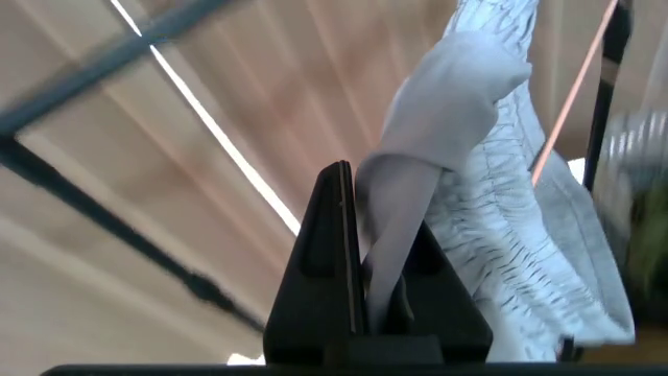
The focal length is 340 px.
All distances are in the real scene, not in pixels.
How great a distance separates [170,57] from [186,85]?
0.04 m

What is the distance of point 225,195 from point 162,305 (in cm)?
34.6

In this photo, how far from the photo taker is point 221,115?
1.802 feet

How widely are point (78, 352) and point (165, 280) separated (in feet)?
1.00

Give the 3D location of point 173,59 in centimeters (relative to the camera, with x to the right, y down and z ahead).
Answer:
(-22.6, -18.2, 47.9)

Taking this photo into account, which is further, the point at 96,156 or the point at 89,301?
the point at 89,301

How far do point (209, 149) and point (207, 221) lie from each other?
16.9cm

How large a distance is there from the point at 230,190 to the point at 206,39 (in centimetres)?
26.9

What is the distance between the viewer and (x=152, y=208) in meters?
0.61

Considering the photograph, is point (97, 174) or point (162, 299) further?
point (162, 299)

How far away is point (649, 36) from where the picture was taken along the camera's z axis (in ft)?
2.50

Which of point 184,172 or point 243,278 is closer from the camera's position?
point 184,172

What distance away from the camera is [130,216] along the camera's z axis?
1.984 ft

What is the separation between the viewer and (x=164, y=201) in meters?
0.61

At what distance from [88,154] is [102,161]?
2.2 centimetres

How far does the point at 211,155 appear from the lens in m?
0.58

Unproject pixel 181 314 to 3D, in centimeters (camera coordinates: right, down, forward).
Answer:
(-37.0, 31.2, 81.8)

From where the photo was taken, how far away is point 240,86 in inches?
21.08

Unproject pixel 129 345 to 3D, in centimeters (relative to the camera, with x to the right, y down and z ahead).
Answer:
(-50.6, 39.5, 83.4)

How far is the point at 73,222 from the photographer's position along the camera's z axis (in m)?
0.58

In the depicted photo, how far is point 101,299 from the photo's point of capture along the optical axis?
2.326 feet
